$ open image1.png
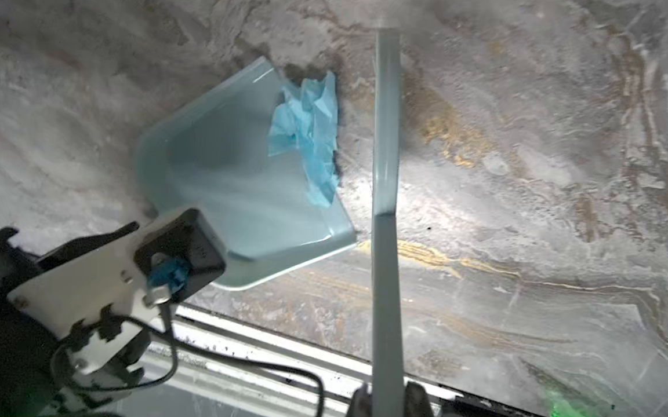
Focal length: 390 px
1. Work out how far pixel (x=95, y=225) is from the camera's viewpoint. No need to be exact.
14 in
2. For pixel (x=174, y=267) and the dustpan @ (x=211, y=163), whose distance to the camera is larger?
the dustpan @ (x=211, y=163)
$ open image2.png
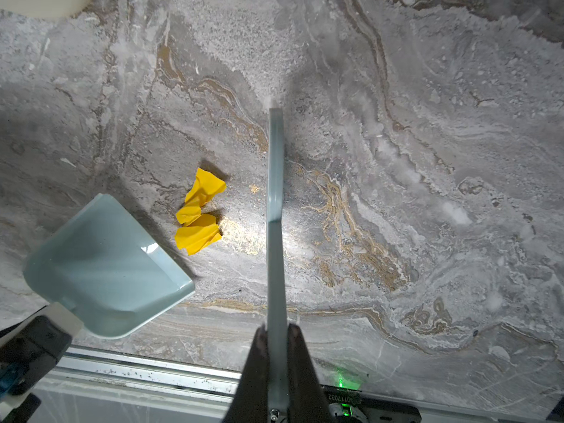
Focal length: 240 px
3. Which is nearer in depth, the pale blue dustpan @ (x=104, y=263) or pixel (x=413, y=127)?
pixel (x=413, y=127)
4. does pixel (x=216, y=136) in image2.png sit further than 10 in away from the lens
no
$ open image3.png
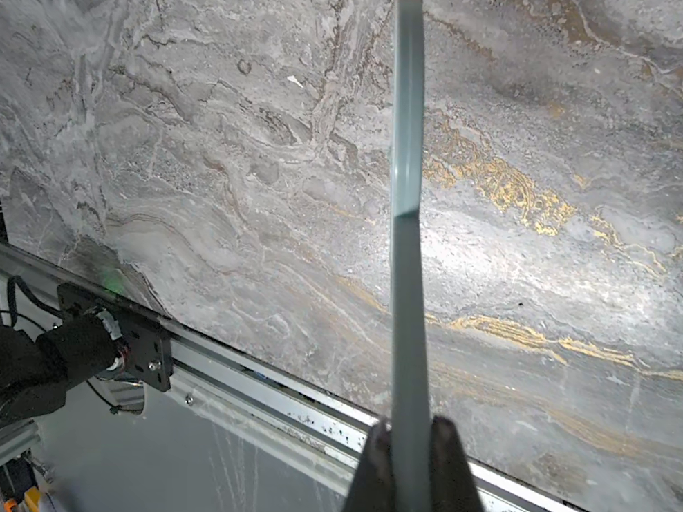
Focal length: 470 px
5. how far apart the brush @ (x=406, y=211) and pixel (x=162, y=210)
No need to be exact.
16 in
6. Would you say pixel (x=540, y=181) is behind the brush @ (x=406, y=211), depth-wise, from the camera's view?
yes
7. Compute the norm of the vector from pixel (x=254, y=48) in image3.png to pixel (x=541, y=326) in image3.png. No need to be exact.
11 in
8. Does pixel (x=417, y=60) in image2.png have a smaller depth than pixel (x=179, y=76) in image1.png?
yes
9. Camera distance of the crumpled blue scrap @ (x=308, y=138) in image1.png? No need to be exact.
10 in
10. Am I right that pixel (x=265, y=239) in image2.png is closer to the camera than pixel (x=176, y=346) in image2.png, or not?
yes
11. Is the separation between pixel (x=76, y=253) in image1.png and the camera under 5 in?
no
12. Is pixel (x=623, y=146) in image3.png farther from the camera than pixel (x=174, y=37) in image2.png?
yes
